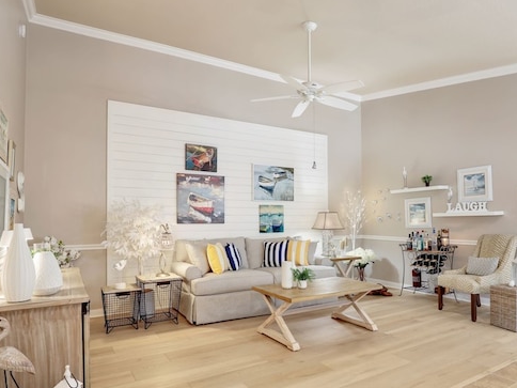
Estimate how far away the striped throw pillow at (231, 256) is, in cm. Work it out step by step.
Edge pixels: (228, 242), (237, 270)
Actual size ~ 38.6 cm
Size in the image = sqrt((237 - 228)**2 + (270 - 242)**2) = 29 px
Focal length ~ 350 px
Depth = focal length * actual size / size in the image = 350 * 38.6 / 29 = 465.9 cm
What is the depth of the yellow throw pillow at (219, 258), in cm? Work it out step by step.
Edge pixels: (211, 243), (221, 273)
Actual size ~ 39.9 cm
Size in the image = sqrt((221 - 211)**2 + (273 - 243)**2) = 32 px
Depth = focal length * actual size / size in the image = 350 * 39.9 / 32 = 436.4 cm
